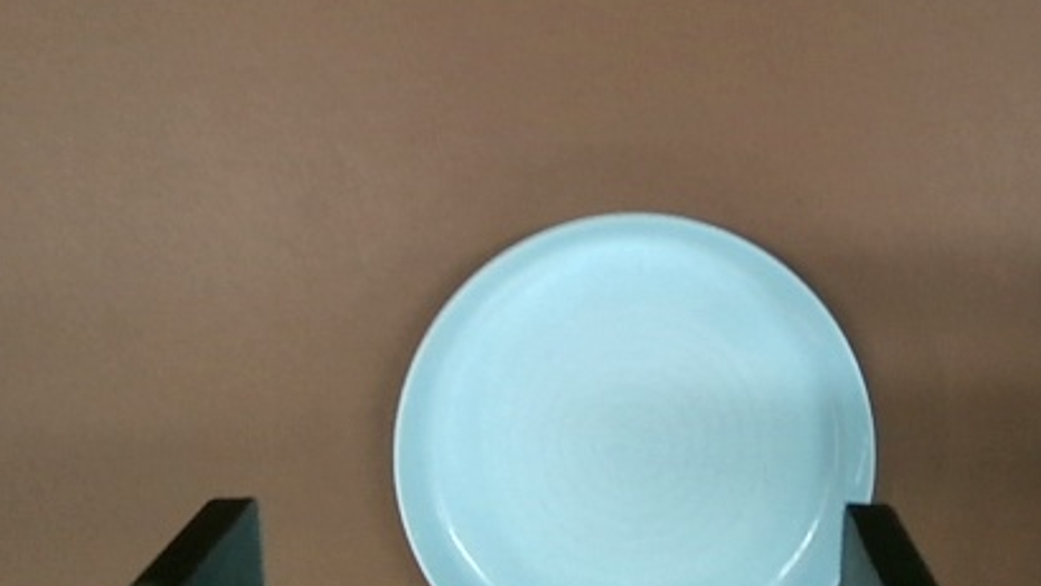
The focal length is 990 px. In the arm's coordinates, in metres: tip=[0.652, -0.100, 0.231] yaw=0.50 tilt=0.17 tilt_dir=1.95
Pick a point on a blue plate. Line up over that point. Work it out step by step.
Blue plate: pixel (633, 442)
Where the gripper would land: (577, 387)
Gap right in the image ≈ 0.022 m
Gap up in the image ≈ -0.022 m
Image right, in the arm's axes = (cos(yaw), sin(yaw)) = (cos(0.50), sin(0.50)) = (0.878, 0.479)
Image up, in the arm's axes = (-sin(yaw), cos(yaw)) = (-0.479, 0.878)
Move = gap right × image right + gap up × image up = 0.022 × (0.878, 0.479) + (-0.022) × (-0.479, 0.878) = (0.030, -0.009) m
Target = tip + move = (0.652, -0.100) + (0.030, -0.009) = (0.682, -0.109) m
Length of the move = √(0.030² + (-0.009)²) = 0.031 m
Already lined up (within 0.02 m)? 0.031 ≥ 0.02, so no
